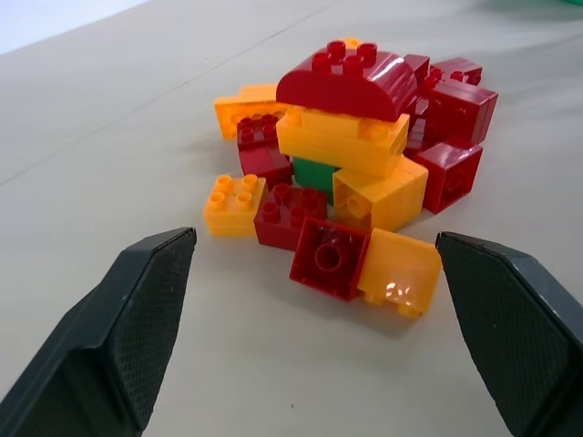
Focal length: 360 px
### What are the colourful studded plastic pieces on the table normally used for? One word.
building

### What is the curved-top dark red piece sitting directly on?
a yellow-orange block

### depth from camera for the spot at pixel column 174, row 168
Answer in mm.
254 mm.

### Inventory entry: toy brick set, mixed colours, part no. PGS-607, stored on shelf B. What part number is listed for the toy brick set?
The part number listed is PGS-607.

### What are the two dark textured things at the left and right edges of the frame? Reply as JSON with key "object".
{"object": "gripper fingers"}

